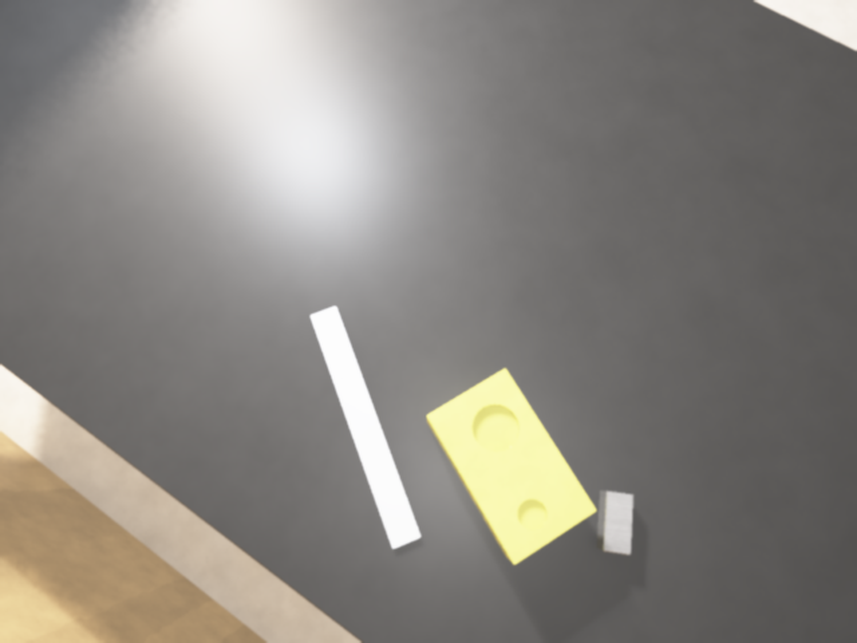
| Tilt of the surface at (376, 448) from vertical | 90° |
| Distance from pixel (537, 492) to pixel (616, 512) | 0.09 m |
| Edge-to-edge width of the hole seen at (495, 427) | 0.05 m |
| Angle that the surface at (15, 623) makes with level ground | 90° |
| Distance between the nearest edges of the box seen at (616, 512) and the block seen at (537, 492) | 0.02 m |
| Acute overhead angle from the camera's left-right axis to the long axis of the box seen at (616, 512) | 82° |
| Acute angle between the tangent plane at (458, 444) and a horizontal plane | 0° |
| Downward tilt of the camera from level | 75° |
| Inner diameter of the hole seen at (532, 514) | 0.03 m |
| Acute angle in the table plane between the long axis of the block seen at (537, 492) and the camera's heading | 30° |
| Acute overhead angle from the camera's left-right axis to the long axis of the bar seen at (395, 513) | 68° |
